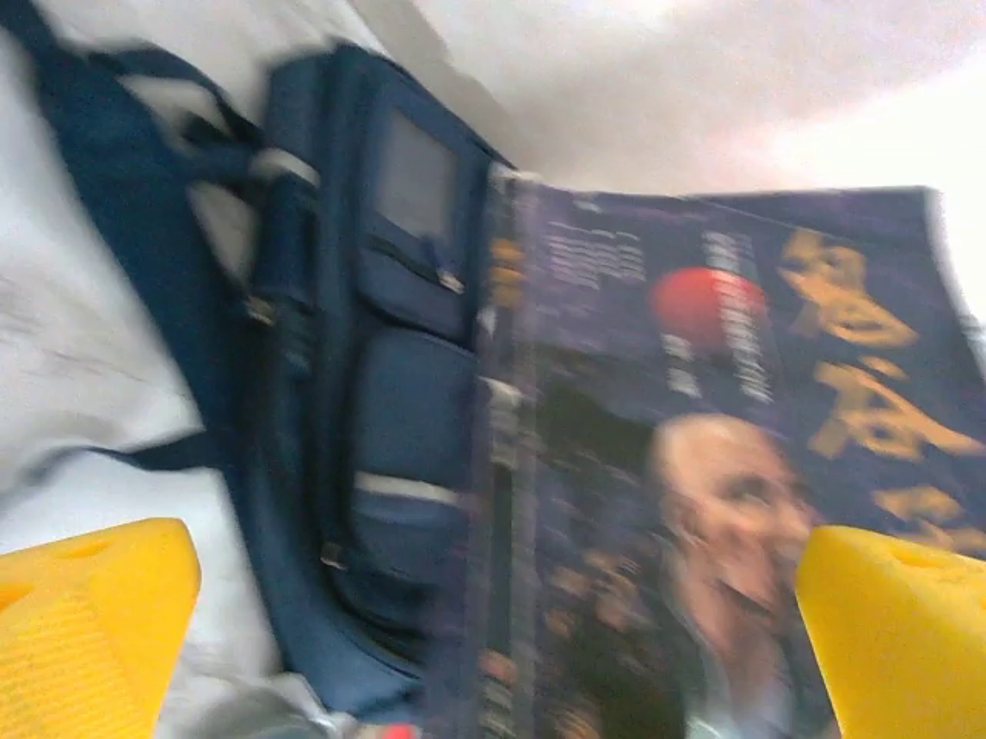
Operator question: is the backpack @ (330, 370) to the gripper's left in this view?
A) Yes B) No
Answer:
A
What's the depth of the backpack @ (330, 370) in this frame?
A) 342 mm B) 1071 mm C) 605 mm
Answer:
A
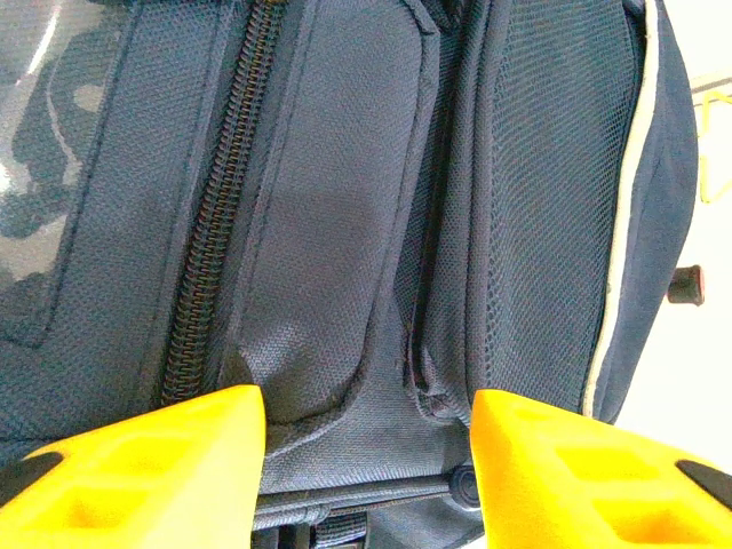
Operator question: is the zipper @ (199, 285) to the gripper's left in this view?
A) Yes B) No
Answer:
A
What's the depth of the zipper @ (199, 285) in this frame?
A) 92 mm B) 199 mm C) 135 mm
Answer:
A
